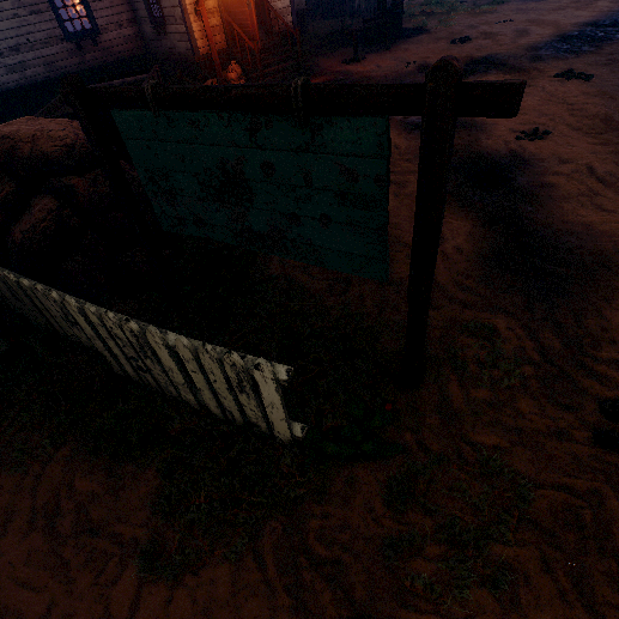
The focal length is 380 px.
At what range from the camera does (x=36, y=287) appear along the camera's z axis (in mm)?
3338

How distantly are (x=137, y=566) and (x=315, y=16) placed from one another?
24950 millimetres

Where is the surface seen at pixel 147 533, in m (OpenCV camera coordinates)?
(-1.16, 1.60, 2.67)

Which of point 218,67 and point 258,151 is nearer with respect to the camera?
point 258,151

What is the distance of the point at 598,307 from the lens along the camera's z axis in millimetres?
3732

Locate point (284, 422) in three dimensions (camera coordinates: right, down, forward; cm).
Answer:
(-19, 83, 281)

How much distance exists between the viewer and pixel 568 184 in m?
5.37

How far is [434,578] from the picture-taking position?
221cm

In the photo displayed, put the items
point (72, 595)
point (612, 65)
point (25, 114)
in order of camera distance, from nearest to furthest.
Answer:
point (72, 595) → point (612, 65) → point (25, 114)

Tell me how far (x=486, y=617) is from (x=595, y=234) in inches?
166

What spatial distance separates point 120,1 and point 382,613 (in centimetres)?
1790

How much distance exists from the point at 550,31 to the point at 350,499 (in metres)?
15.2

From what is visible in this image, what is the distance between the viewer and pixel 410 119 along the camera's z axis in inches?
302

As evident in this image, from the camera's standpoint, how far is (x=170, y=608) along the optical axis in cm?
234

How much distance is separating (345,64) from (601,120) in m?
8.44

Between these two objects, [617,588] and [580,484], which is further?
[580,484]

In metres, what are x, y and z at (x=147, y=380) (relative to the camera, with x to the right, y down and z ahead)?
(-1.51, 0.66, 3.50)

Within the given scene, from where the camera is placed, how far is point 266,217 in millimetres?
2997

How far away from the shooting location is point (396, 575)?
2.36 metres

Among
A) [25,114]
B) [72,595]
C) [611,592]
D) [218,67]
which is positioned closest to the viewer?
[611,592]

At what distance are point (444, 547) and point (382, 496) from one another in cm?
46

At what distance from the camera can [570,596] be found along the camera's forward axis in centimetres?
219

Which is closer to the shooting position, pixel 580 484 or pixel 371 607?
pixel 371 607
